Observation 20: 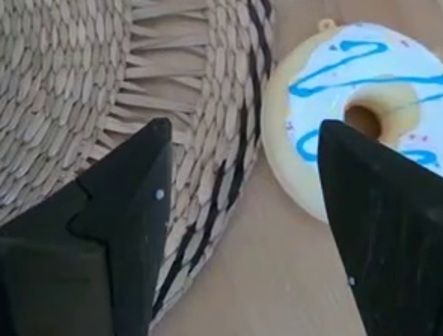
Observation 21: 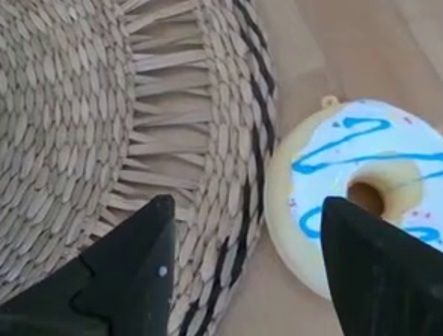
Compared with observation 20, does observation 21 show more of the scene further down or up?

up

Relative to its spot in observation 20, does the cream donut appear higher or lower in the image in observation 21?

lower

